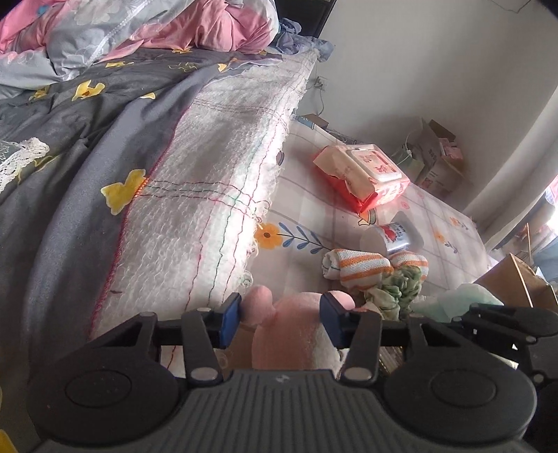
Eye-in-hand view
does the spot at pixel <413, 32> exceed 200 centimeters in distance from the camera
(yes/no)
No.
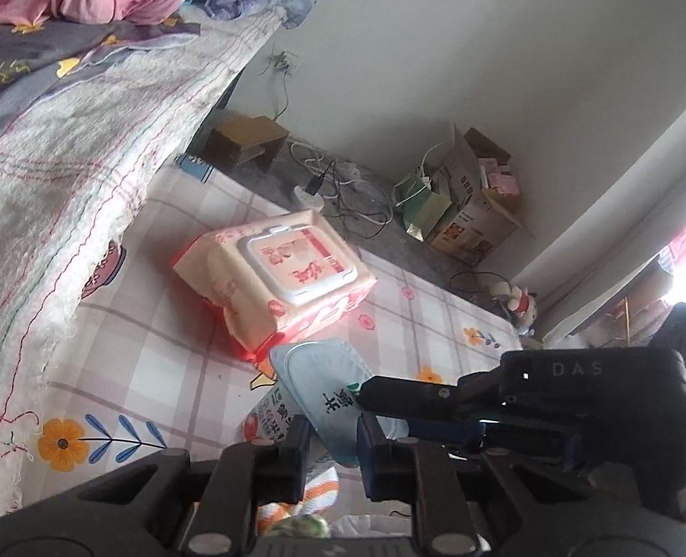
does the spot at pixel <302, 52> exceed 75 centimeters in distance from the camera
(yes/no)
Yes.
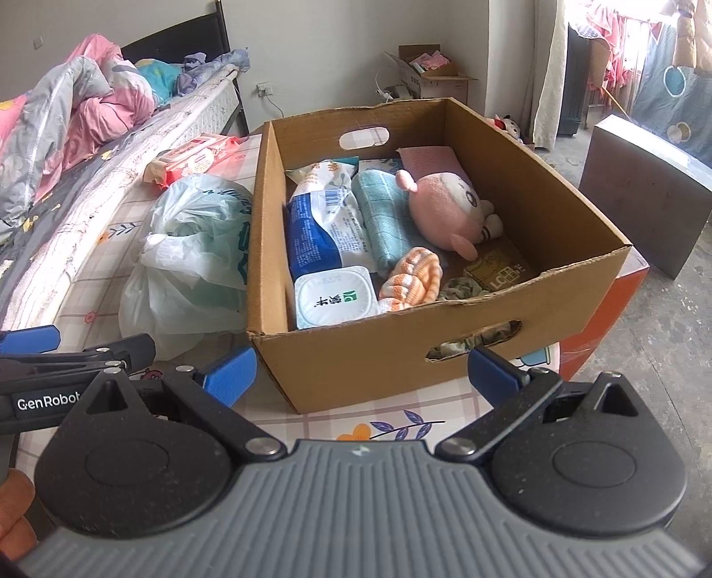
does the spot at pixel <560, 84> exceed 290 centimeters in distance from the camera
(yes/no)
No.
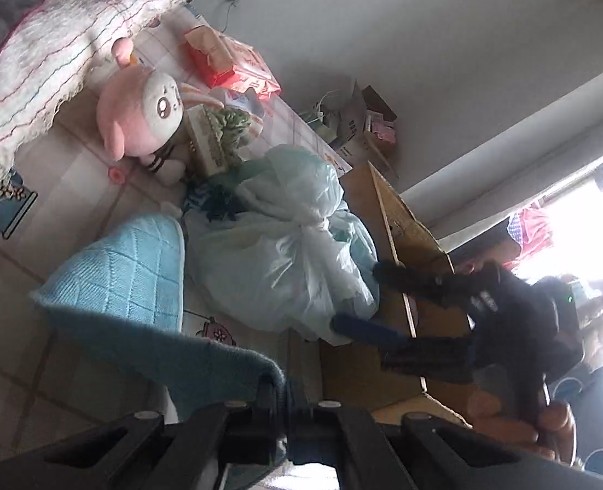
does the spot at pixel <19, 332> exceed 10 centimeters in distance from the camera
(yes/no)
Yes.
